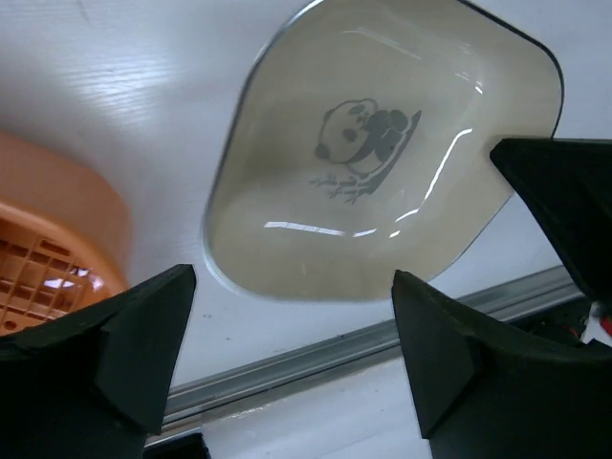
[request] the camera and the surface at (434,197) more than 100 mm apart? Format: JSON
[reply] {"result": true}
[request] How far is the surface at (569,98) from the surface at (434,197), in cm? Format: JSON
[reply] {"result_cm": 35.9}
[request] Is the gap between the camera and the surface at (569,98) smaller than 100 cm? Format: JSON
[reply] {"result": true}
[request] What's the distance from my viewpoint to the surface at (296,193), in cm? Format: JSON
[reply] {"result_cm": 18.4}
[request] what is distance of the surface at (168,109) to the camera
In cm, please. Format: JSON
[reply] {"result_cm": 32.0}
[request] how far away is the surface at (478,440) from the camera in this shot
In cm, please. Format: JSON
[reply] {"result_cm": 7.6}
